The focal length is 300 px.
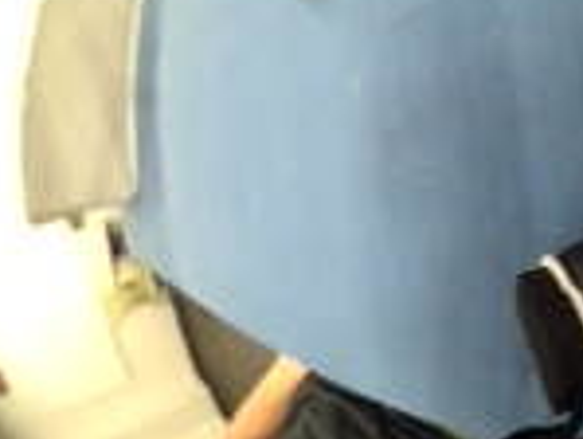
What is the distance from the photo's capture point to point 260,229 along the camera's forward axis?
152 millimetres

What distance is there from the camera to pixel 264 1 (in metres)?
0.119

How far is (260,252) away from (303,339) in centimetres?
4.7

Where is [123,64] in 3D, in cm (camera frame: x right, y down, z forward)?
(-22.6, -18.8, 34.0)

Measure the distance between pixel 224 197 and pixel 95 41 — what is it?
333 mm

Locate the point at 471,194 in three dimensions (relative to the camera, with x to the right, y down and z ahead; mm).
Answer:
(47, -6, 71)

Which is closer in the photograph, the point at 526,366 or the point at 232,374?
the point at 526,366

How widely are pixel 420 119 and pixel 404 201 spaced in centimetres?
2.5

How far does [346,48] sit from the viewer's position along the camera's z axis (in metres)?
0.090

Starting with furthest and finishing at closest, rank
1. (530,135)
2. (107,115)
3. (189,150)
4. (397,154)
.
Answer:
1. (107,115)
2. (189,150)
3. (397,154)
4. (530,135)

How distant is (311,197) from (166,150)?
0.603 ft

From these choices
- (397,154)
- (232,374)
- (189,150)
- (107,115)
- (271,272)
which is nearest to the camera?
(397,154)

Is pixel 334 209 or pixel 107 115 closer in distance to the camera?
pixel 334 209

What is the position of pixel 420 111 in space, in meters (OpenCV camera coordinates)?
(0.036, -0.030, 0.076)

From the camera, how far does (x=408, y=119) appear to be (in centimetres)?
8.0

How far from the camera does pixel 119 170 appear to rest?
35.1cm

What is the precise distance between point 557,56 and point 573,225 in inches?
1.60

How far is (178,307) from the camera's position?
3.069 m

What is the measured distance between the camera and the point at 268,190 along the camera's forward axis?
140mm

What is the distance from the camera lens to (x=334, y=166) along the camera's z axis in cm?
10.6

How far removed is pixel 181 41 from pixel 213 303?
0.198 metres

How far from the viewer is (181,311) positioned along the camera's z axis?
3.062 m
